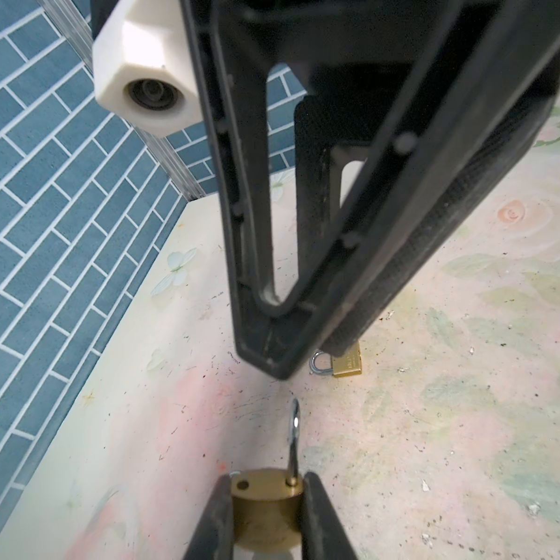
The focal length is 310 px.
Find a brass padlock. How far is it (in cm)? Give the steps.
Location: (267, 491)
Edges: (231, 478), (298, 475)
Apparent size = √((298 - 231)² + (478 - 475)²) = 67 px
Real size ≈ 1.9 cm
Depth = focal length × real size / apparent size = 310 × 1.9 / 67 = 8.8 cm
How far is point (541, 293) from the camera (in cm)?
27.0
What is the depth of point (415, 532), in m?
0.22
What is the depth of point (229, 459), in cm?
32.7
